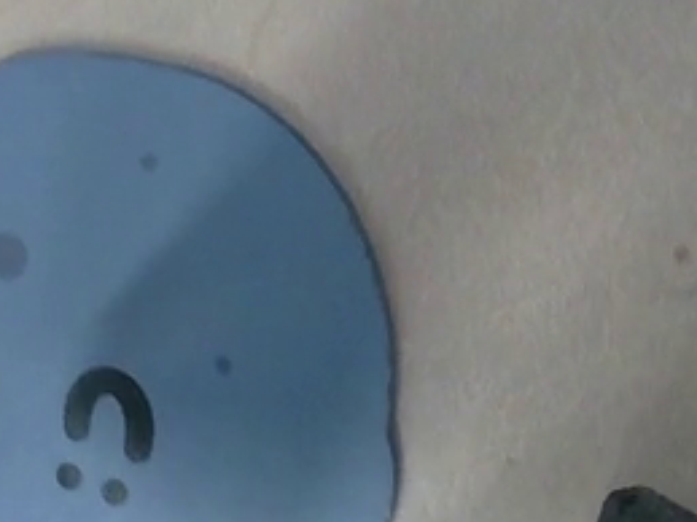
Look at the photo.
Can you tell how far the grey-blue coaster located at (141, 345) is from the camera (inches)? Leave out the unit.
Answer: 6.5
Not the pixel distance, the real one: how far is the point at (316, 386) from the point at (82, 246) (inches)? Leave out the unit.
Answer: 1.5
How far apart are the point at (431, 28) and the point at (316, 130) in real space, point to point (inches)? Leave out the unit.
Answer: 0.8
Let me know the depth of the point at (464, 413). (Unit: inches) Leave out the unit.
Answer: 6.1
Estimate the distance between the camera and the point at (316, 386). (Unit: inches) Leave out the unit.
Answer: 6.3
